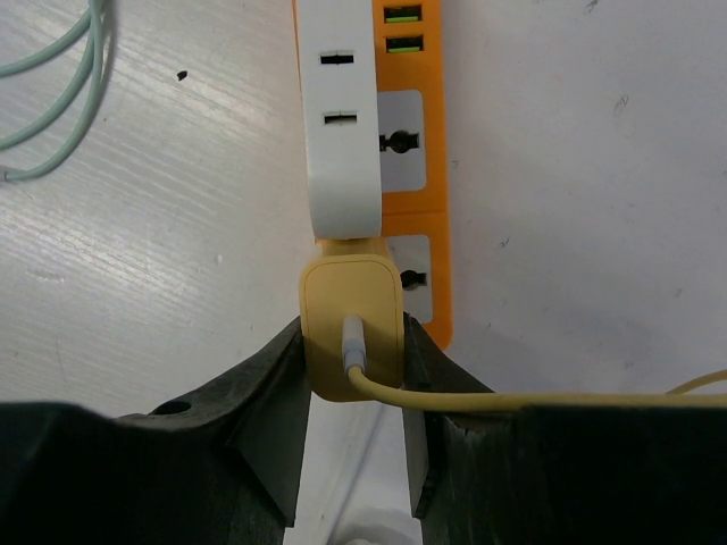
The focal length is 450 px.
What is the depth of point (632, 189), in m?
0.19
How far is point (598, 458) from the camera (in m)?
0.03
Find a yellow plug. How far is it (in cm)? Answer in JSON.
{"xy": [354, 278], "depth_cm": 11.6}
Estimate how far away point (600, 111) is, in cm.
18.5
